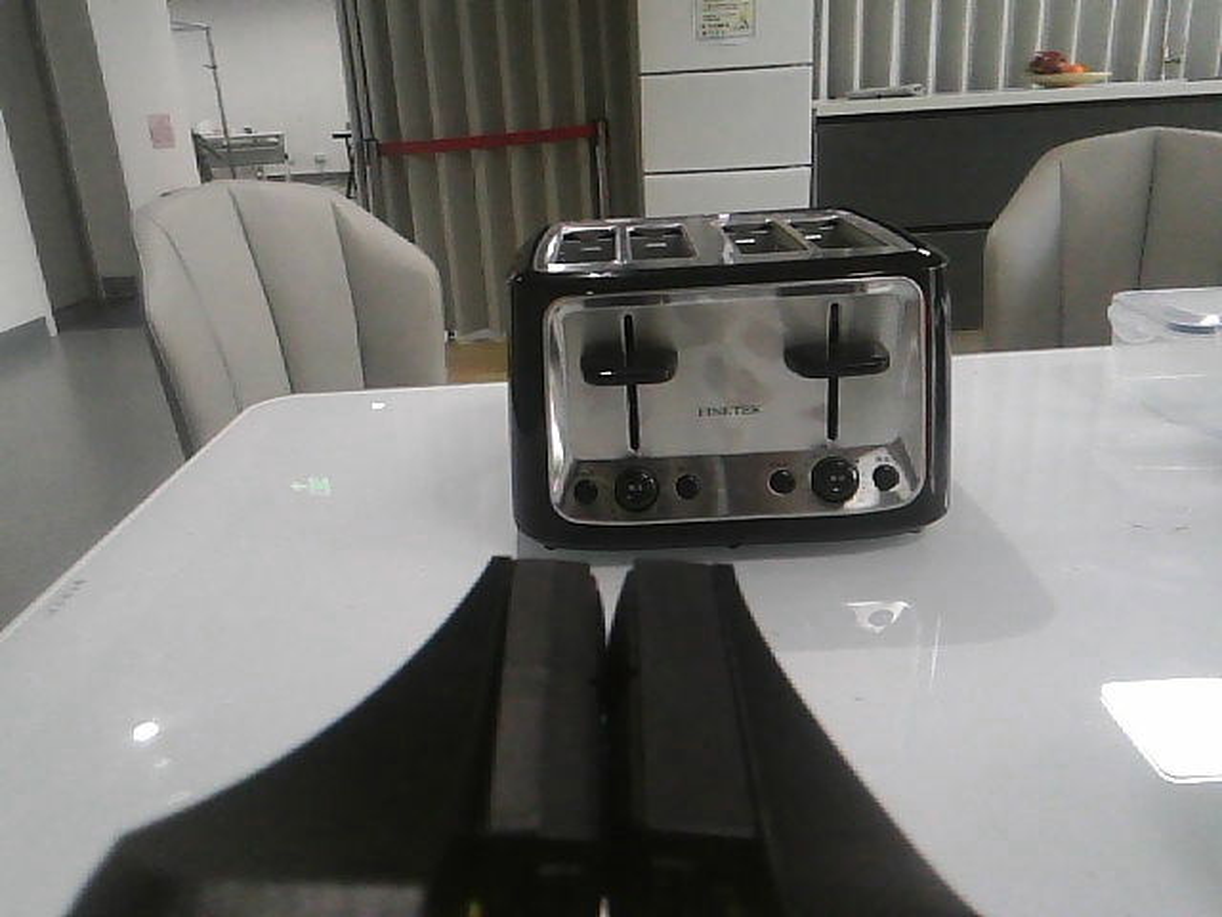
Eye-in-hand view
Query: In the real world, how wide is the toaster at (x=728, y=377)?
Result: 10 inches
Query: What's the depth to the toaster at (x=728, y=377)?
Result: 21 inches
